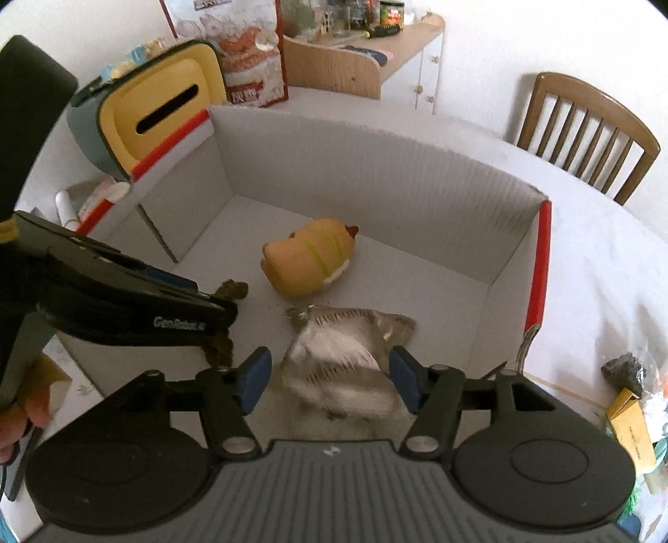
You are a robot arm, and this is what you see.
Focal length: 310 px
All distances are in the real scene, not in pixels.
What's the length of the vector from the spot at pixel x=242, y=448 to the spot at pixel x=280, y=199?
10.2 in
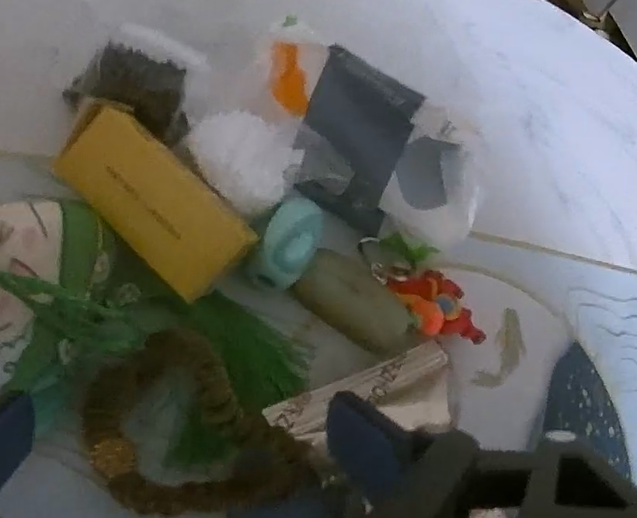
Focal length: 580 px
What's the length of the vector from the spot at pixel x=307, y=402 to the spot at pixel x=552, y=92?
12.8 in
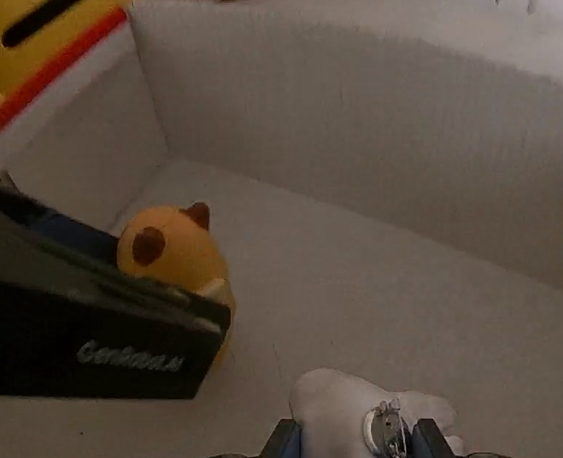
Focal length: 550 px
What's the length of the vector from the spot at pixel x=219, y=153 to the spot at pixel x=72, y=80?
3.8 in
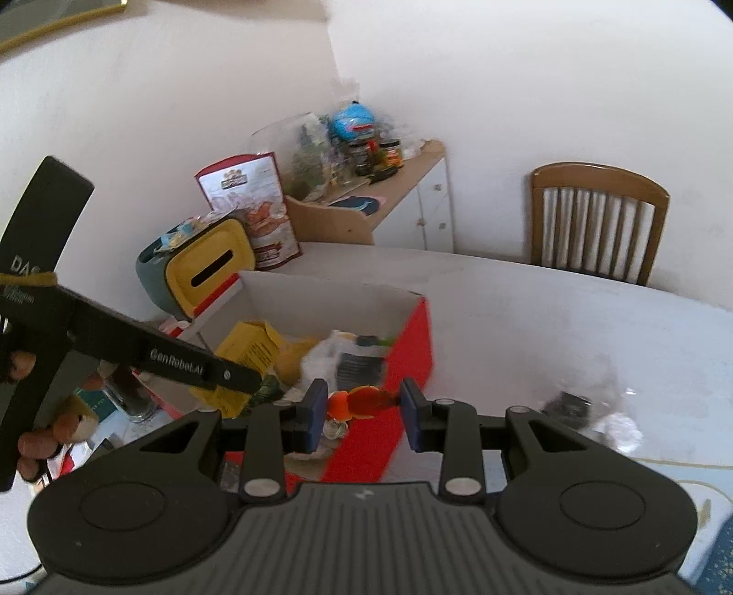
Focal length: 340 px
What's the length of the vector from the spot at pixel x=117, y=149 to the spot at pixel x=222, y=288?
15.9 in
